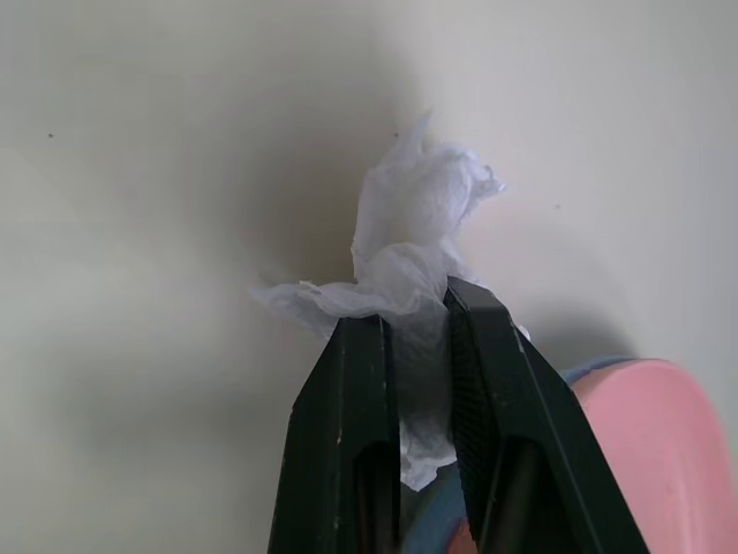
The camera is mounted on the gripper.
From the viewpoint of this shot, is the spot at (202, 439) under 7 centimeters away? no
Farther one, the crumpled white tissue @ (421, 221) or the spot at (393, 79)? the spot at (393, 79)
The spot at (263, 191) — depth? roughly 10.6 centimeters
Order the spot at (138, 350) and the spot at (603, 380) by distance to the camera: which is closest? the spot at (138, 350)
